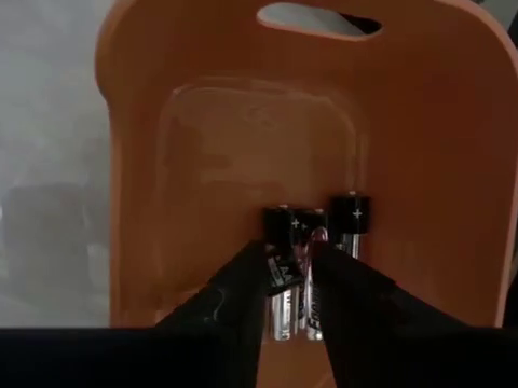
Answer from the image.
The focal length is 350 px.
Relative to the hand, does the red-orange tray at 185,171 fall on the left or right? left
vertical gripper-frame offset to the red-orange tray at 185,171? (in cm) up by 2.1 cm
